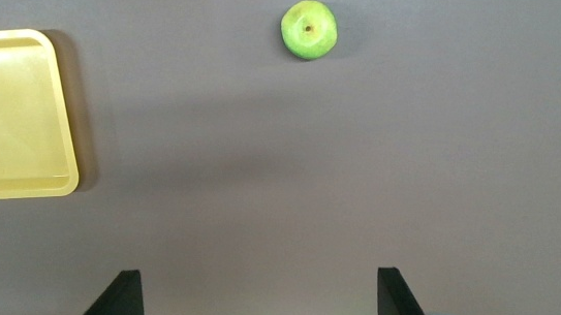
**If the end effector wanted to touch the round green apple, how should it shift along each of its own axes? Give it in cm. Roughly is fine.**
right: 4, up: 16, forward: 38

